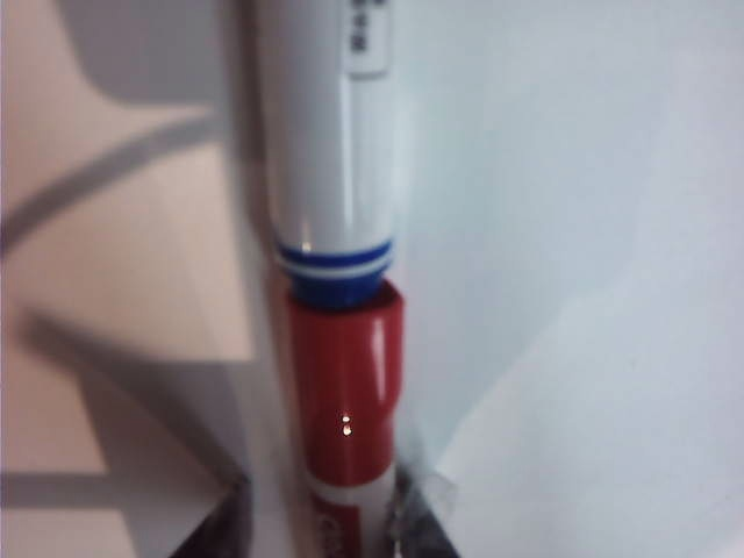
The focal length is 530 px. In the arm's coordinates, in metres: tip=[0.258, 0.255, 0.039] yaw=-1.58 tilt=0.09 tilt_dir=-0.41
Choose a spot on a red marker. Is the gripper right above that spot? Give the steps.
Red marker: pixel (345, 396)
Spot straight below the gripper: (329, 483)
Gap right in the image ≈ 0.004 m
Gap up in the image ≈ 0.028 m
Image right, in the arm's axes = (cos(yaw), sin(yaw)) = (cos(-1.58), sin(-1.58)) = (-0.009, -1.000)
Image up, in the arm's axes = (-sin(yaw), cos(yaw)) = (1.000, -0.009)
Move = gap right · image right + gap up · image up = 0.004 · (-0.009, -1.000) + 0.028 · (1.000, -0.009) = (0.028, -0.004) m
New position = tip + move = (0.258, 0.255) + (0.028, -0.004) = (0.286, 0.251) m
Distance to move = √(0.028² + (-0.004)²) = 0.028 m
Lined up (within 0.02 m)? 0.028 ≥ 0.02, so no
